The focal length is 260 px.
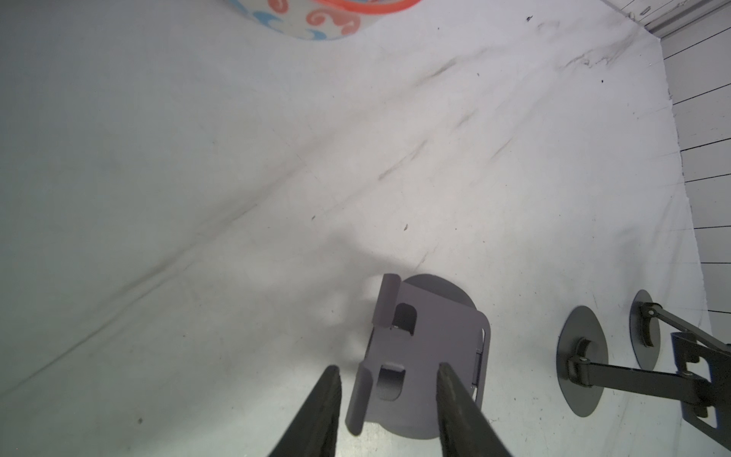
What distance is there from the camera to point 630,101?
35.4cm

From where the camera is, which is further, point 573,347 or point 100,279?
point 573,347

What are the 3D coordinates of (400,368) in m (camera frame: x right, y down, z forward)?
(0.010, 0.060, 0.120)

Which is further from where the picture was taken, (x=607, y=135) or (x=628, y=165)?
(x=628, y=165)

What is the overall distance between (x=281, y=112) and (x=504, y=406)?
22.0 cm

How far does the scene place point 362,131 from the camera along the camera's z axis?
143 millimetres

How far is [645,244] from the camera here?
1.087 ft

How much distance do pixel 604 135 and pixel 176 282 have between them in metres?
0.415

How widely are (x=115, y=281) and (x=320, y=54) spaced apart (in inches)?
5.06

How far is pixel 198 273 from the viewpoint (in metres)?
0.101

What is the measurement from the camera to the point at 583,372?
0.209 metres

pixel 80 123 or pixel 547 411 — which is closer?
pixel 80 123

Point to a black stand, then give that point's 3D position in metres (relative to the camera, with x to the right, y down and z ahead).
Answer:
(581, 359), at (0.168, 0.100, 0.212)

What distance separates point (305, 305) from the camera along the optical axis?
0.120m

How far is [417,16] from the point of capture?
172 mm

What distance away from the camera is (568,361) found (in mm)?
217

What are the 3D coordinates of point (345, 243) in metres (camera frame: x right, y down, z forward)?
(-0.017, 0.007, 0.132)

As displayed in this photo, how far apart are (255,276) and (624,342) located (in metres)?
0.368
